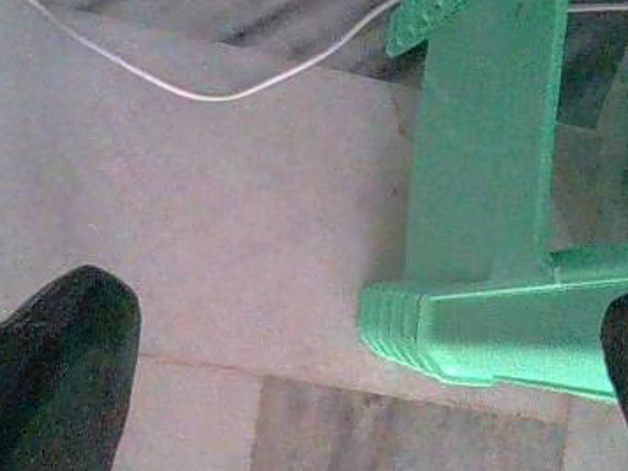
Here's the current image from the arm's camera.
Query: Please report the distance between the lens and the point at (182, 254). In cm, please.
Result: roughly 68 centimeters
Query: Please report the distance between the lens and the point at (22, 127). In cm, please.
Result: roughly 66 centimeters
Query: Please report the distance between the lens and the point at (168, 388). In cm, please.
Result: roughly 67 centimeters
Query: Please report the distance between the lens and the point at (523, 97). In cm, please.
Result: roughly 45 centimeters
